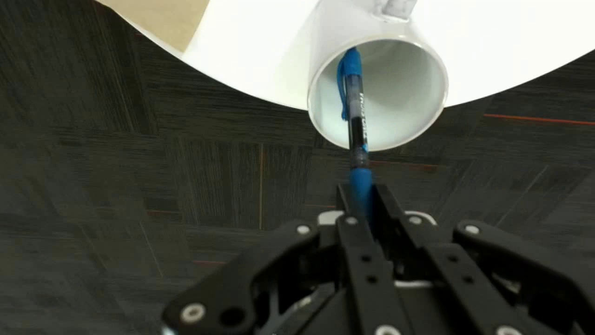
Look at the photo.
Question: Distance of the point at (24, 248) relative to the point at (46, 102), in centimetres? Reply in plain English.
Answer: The direct distance between the point at (46, 102) and the point at (24, 248) works out to 119.2 centimetres.

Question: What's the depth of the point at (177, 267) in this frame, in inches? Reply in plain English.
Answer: The depth of the point at (177, 267) is 83.6 inches.

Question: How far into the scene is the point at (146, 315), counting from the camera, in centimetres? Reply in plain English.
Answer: Relative to the camera, the point at (146, 315) sits at a depth of 266.4 centimetres.

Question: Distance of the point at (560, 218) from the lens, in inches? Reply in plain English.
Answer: The camera sees the point at (560, 218) at a depth of 68.4 inches.

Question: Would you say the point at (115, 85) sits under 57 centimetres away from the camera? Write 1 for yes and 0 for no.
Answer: 0

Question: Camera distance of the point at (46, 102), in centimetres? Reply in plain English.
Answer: In this image, the depth of the point at (46, 102) is roughly 124.0 centimetres.

